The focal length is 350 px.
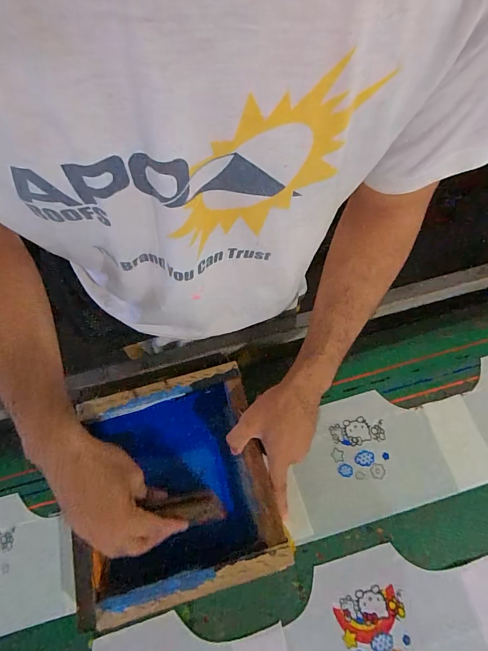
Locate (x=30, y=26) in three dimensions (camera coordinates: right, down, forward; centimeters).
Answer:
(-9.6, -13.5, 15.8)

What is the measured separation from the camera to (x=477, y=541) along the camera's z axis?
16.69 inches

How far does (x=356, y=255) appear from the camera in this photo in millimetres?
398

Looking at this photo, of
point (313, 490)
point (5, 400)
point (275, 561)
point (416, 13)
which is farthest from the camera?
point (313, 490)

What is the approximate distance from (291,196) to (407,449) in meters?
0.381

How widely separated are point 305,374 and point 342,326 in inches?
2.91

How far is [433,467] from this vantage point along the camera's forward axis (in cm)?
45.8

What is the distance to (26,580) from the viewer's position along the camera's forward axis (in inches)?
17.15

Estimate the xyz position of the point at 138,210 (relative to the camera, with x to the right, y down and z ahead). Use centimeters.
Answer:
(-8.1, -8.8, 26.8)

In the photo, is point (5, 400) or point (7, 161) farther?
point (5, 400)

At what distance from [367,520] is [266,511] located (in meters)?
0.134

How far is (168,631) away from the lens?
0.408 metres

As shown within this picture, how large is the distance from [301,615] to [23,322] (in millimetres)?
452

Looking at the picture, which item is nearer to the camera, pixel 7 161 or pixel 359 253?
pixel 7 161

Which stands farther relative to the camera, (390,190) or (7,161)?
(390,190)

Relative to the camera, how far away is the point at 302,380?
429 millimetres

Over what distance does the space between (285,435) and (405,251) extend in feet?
0.839

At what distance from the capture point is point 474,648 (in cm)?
38.8

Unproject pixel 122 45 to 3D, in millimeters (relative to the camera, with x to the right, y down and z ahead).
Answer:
(-58, -132, 165)

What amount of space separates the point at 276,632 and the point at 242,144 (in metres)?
0.504

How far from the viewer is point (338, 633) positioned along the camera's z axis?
40.0 cm

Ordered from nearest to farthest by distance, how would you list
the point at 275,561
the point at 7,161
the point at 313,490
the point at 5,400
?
the point at 7,161 < the point at 5,400 < the point at 275,561 < the point at 313,490

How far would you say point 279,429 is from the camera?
16.70 inches
